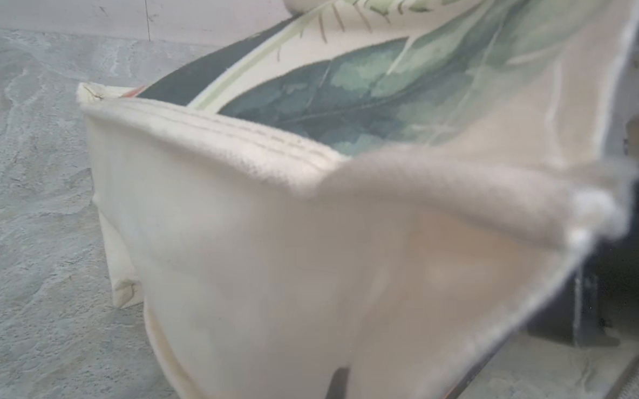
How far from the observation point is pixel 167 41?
486 mm

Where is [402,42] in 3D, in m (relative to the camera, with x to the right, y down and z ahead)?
(0.023, -0.040, 0.095)

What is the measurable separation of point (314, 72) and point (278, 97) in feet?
0.04

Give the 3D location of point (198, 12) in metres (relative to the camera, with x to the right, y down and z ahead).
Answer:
(-0.175, -0.258, 0.535)

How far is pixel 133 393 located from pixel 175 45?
40.7cm

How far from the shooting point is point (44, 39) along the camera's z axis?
1.440 ft

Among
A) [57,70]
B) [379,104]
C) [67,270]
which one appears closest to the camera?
[379,104]

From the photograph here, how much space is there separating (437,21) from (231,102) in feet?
0.22

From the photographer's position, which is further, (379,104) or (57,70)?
(57,70)

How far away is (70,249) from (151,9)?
381 mm

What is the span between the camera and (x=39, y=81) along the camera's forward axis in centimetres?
38.5

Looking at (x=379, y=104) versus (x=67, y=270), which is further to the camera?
(x=67, y=270)

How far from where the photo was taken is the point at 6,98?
0.36 metres

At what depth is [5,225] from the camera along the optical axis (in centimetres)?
27.2

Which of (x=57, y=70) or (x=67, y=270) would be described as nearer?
(x=67, y=270)

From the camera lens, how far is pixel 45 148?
1.073ft

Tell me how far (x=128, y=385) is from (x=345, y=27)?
0.21 metres

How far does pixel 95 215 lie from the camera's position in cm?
28.9

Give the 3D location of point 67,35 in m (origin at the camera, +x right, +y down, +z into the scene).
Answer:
(-0.294, -0.183, 0.449)

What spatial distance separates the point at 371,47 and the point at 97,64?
42.4cm

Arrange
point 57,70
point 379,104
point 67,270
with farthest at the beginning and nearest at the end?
1. point 57,70
2. point 67,270
3. point 379,104

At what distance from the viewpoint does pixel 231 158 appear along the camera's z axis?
3.92 inches

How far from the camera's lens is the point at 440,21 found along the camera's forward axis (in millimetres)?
86
